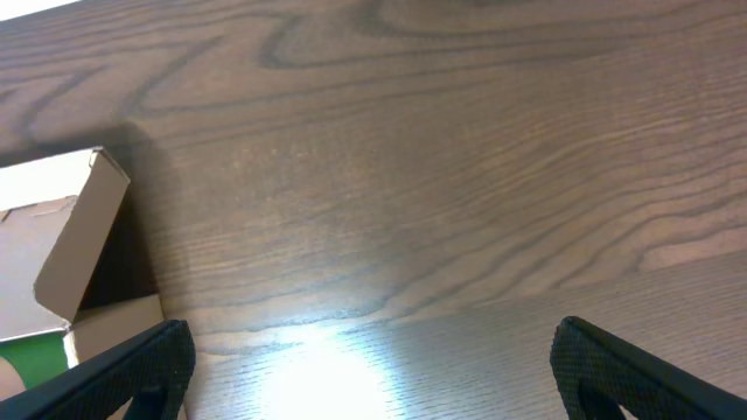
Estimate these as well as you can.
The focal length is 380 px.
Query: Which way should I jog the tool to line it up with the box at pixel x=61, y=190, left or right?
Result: left
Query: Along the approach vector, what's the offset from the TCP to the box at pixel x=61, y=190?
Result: 0.222 meters
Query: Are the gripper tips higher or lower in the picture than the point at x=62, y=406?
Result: higher
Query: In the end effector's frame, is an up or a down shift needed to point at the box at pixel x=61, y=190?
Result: down
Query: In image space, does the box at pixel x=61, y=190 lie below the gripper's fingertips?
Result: no
